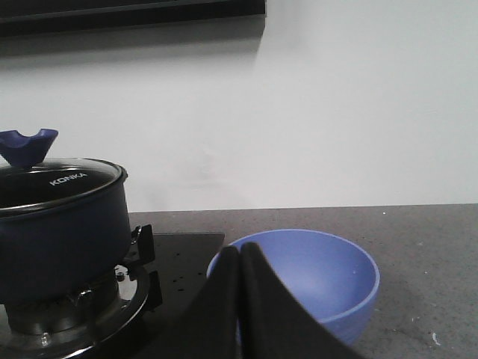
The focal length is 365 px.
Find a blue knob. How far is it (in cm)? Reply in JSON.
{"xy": [26, 146], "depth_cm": 35.3}
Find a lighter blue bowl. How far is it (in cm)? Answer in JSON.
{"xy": [314, 273], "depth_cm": 37.9}
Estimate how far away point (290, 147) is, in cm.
62.7
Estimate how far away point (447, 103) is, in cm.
57.3
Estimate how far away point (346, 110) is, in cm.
59.9
